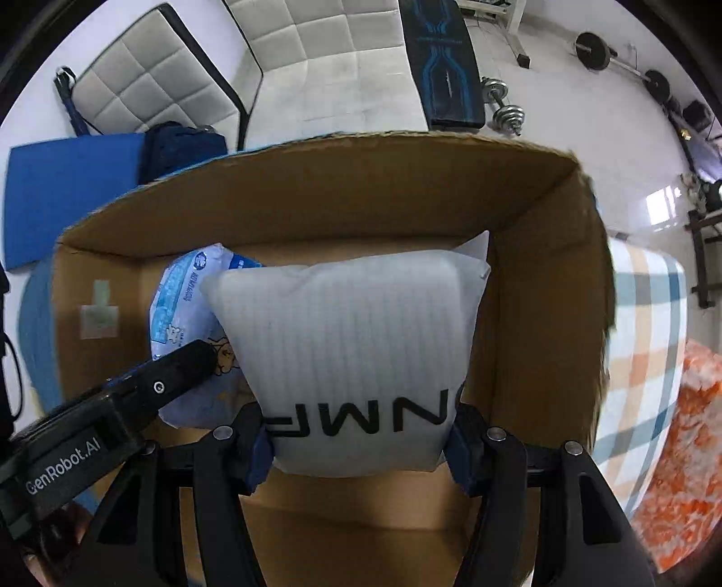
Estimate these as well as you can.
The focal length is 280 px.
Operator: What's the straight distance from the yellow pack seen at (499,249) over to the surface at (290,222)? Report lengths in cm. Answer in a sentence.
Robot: I can't see the yellow pack here.
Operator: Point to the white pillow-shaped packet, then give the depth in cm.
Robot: (357,334), 8.0 cm
